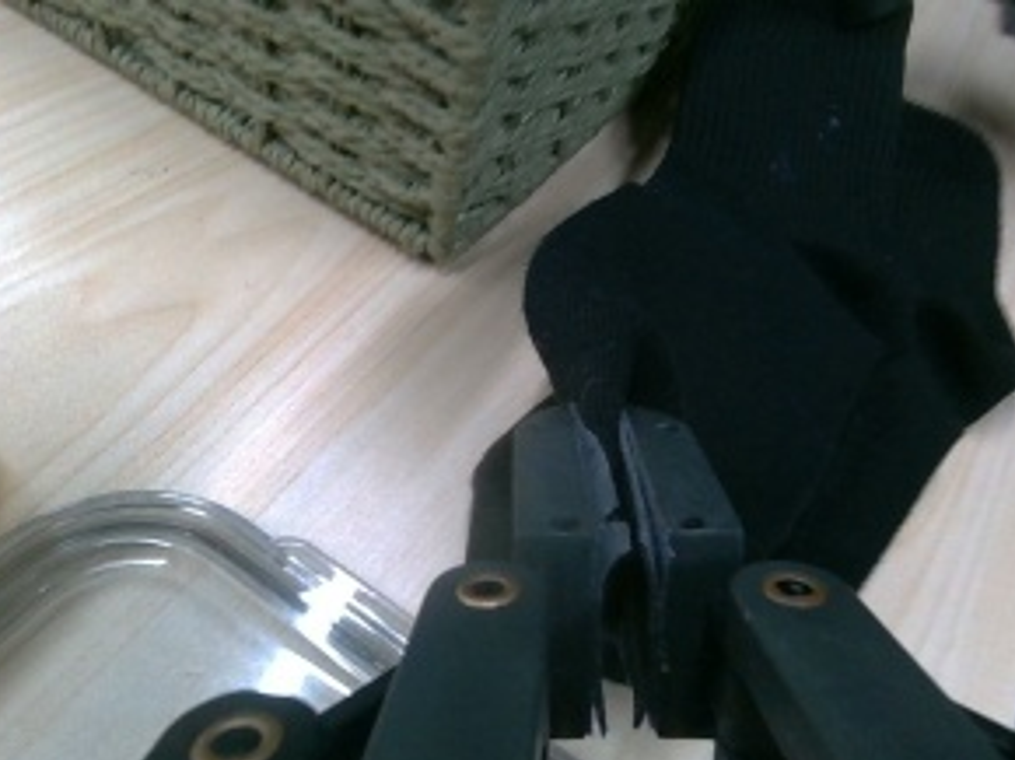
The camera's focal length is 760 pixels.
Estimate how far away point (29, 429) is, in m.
0.148
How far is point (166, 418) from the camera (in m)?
0.156
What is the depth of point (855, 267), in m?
0.216
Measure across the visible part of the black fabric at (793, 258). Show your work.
True size ≈ 11.5 cm
Edge pixels: (666, 163), (988, 404)
Size in pixels = √((988 − 666)² + (404 − 163)²) = 402 px
